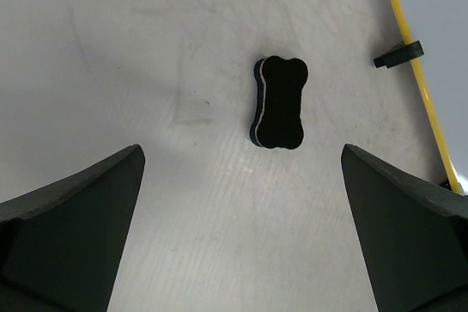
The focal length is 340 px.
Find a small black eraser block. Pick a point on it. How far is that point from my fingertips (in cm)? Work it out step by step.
Where the fingertips would meet: pixel (241, 152), depth ≈ 14.9 cm
Small black eraser block: pixel (281, 77), depth ≈ 26.1 cm
Ahead = object depth − fingertip depth = 26.1 − 14.9 = 11.2 cm
Right of the fingertips ≈ 2.9 cm
Down from the fingertips ≈ -4.5 cm
Distance = √(ahead² + right² + down²) = √(11.2² + 2.9² + (-4.5)²) = 12.4 cm
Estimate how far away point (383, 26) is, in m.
0.32
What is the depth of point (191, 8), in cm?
25.8
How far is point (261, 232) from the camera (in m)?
0.28
